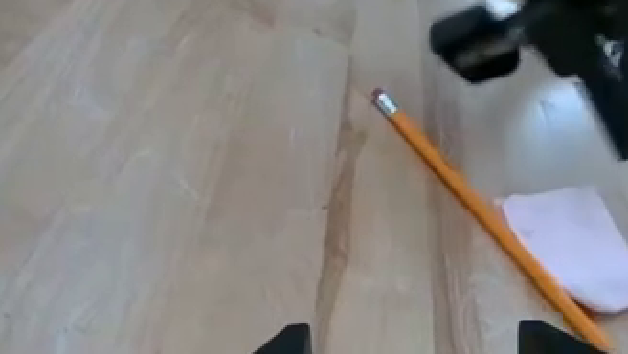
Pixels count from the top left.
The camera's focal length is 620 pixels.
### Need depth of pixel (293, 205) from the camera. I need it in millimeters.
251

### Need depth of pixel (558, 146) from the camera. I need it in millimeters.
381

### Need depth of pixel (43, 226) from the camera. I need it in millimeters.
201

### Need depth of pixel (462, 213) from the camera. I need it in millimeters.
290

